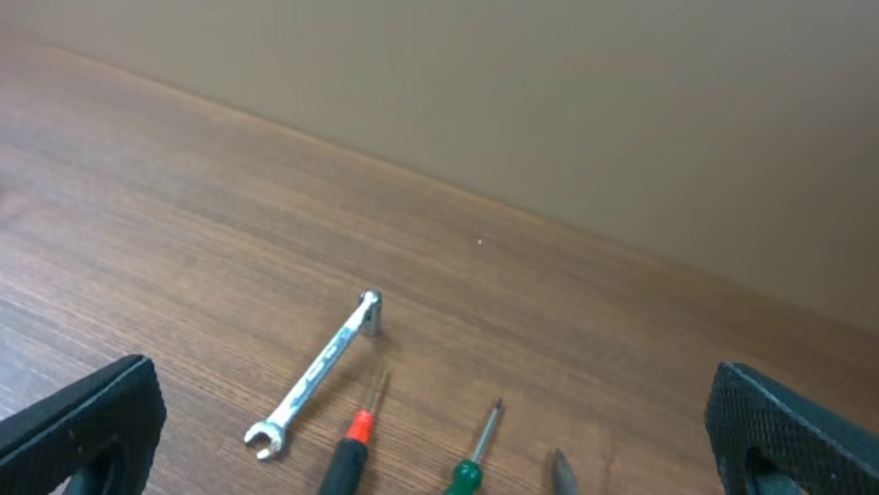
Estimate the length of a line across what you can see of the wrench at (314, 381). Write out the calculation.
Actual size ≈ 11.3 cm
Endpoints: (266, 439), (382, 300)
Size in pixels = sqrt((382 - 266)^2 + (439 - 300)^2) = 181 px
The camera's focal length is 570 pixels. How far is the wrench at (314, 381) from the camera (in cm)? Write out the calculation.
Depth = focal length * actual size / size in pixels = 570 * 11.3 / 181 = 35.6 cm
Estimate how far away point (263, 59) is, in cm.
66.7
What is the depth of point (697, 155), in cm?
57.5
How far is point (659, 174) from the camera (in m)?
0.59
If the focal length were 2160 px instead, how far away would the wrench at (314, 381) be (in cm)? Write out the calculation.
Depth = focal length * actual size / size in pixels = 2160 * 11.3 / 181 = 134.9 cm
